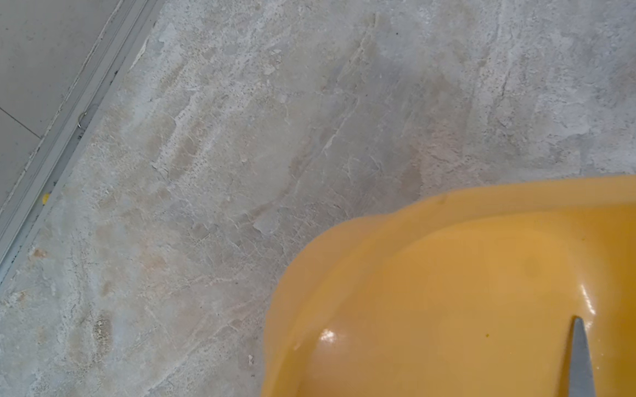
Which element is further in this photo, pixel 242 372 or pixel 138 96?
pixel 138 96

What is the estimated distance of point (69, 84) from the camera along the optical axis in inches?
11.32

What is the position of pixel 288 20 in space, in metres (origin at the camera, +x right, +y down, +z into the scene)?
(-0.024, -0.124, 0.280)

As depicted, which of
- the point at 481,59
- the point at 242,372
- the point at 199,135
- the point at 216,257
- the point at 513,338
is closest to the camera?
the point at 513,338

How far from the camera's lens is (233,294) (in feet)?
0.708

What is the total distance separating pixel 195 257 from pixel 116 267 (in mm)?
51

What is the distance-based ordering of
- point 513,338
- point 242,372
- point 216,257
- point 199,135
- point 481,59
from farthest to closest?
point 481,59, point 199,135, point 216,257, point 242,372, point 513,338

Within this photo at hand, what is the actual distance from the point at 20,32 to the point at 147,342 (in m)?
0.227

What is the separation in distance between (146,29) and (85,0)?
2.49 inches

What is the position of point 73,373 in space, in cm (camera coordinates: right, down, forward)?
(-14.6, 9.7, 19.8)

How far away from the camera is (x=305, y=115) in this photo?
25.5 cm

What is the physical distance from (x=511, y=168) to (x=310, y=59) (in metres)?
0.148

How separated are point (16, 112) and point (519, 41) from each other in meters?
0.365

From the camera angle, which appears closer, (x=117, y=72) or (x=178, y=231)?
(x=178, y=231)

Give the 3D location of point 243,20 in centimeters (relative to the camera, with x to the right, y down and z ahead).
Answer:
(-5.9, -12.6, 28.0)

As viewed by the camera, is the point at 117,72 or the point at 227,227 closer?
the point at 227,227

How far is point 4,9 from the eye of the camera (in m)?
0.234

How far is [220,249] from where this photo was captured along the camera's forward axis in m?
0.224

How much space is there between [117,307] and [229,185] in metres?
0.099

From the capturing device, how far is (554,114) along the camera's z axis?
258mm

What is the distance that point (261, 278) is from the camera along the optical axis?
0.721 feet

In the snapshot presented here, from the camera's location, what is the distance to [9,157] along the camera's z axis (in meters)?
0.259

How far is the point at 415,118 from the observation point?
25.6cm
